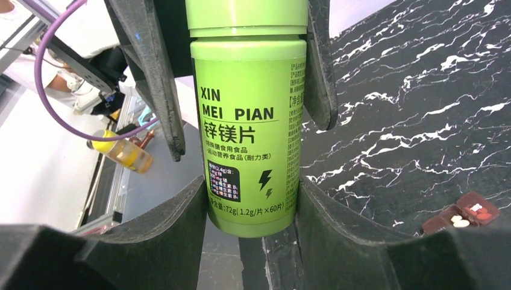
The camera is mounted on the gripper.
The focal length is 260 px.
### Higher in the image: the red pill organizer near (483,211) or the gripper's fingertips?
The gripper's fingertips

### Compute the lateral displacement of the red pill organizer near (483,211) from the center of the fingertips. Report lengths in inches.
Right 11.9 inches

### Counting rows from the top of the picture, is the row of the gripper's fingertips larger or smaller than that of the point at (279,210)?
Smaller

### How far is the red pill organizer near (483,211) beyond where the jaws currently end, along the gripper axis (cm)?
6.9 centimeters

